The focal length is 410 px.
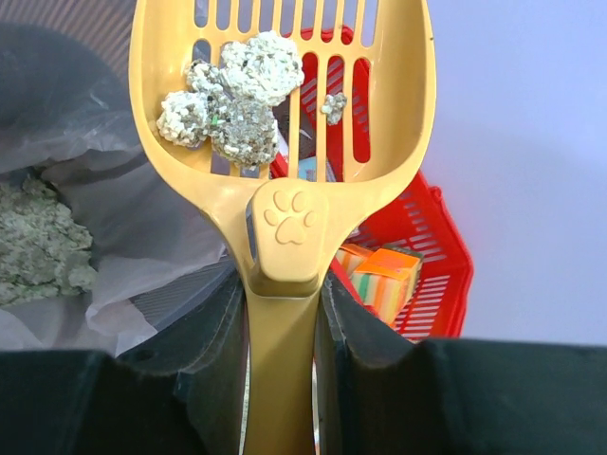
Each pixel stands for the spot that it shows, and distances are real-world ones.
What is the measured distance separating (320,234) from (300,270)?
0.038ft

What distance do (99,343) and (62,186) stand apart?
0.899 ft

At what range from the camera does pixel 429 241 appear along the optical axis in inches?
27.40

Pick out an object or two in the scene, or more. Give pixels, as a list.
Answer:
- yellow slotted scoop (285, 104)

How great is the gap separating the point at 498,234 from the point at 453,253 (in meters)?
0.073

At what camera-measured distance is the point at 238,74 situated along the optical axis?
0.150m

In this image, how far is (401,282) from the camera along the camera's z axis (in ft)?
1.925

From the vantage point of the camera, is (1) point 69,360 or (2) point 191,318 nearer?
(1) point 69,360

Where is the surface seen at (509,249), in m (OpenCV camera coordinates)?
(0.326, 0.035, 0.661)

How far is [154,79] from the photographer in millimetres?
137

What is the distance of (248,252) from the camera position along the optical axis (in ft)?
0.391

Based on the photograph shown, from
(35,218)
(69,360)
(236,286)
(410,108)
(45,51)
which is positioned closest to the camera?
(69,360)

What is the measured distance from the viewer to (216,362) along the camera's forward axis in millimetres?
76

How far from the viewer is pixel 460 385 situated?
0.033 metres

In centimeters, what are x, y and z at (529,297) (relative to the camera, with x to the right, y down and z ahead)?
(36.9, 11.4, 68.4)

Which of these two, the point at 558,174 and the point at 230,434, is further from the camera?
the point at 558,174

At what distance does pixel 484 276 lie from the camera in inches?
27.70

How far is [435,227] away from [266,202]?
610 mm
